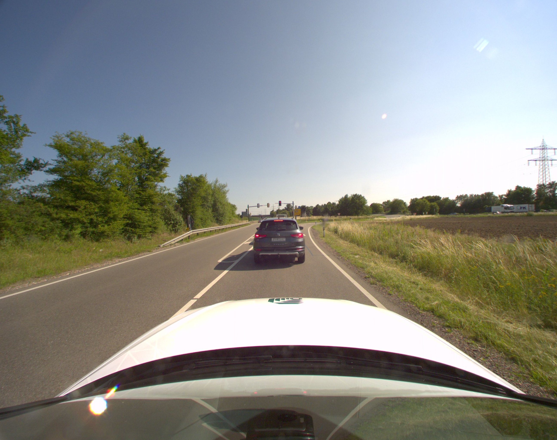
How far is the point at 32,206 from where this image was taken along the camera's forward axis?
33.5 feet

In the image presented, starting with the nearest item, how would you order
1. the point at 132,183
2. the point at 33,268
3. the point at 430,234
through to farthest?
the point at 33,268 → the point at 430,234 → the point at 132,183

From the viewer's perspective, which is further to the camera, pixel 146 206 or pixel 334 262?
pixel 146 206

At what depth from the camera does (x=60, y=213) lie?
10366 millimetres

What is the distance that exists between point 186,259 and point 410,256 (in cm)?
852

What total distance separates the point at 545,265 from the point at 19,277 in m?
13.1

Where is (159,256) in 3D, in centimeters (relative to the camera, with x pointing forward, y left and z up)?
(911, 538, -163)

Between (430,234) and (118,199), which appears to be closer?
(430,234)

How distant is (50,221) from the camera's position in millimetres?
9505

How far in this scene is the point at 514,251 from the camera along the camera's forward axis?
5446 mm

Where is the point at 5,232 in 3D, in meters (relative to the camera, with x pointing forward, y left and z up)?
(8.17, 10.84, -0.52)

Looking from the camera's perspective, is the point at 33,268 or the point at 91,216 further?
the point at 91,216

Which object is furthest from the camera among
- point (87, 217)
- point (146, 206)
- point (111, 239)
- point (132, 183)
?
point (146, 206)

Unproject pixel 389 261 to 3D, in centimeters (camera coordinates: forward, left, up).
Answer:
(772, -396, -156)

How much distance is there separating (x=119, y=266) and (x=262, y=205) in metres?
61.6

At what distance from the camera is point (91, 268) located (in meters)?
7.04

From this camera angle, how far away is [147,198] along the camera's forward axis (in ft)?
50.6

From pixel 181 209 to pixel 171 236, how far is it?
293 inches

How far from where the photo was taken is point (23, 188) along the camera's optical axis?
33.8 feet

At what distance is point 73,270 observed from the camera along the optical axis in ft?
22.6

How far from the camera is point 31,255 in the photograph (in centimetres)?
759

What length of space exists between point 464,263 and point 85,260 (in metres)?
12.6

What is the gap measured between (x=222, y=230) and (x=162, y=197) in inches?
397
